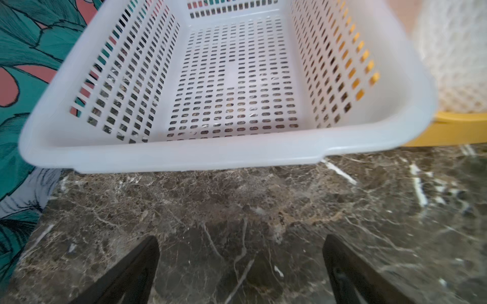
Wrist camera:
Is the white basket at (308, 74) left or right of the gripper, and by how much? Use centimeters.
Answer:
8.5 centimeters to the right
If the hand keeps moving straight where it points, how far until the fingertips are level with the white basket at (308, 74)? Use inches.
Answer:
around 6.3 inches
